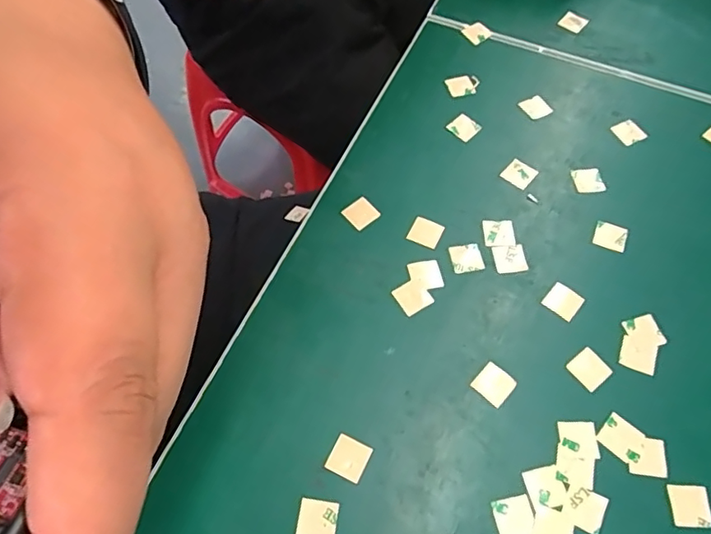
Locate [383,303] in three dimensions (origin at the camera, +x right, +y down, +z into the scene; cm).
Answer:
(1.4, 1.8, 26.3)

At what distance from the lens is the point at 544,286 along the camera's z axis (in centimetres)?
26.6

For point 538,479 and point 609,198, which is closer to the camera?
point 538,479

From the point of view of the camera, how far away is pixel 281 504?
8.59 inches

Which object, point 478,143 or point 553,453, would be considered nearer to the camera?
point 553,453

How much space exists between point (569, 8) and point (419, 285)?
0.773 feet

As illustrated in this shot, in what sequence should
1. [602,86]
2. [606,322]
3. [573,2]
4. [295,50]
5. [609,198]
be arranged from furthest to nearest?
1. [295,50]
2. [573,2]
3. [602,86]
4. [609,198]
5. [606,322]

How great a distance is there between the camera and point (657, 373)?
244mm

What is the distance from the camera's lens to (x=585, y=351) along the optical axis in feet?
0.812

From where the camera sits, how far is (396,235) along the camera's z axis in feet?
0.923

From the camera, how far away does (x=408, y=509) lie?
21.9cm

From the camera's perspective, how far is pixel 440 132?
1.036 ft

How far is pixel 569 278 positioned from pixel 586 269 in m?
0.011

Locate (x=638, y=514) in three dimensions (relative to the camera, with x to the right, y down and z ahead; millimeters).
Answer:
(113, 99, 216)

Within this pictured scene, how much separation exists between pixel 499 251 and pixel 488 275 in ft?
0.050

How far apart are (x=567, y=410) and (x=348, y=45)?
50.6 centimetres

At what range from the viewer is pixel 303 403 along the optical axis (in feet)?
0.785

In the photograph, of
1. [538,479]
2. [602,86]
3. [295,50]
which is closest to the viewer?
[538,479]

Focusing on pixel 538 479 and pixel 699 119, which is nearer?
pixel 538 479

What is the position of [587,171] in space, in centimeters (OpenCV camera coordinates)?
(12.8, -5.3, 29.8)

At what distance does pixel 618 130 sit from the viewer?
1.027ft

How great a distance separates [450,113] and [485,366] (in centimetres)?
15.6

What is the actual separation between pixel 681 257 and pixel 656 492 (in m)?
0.117
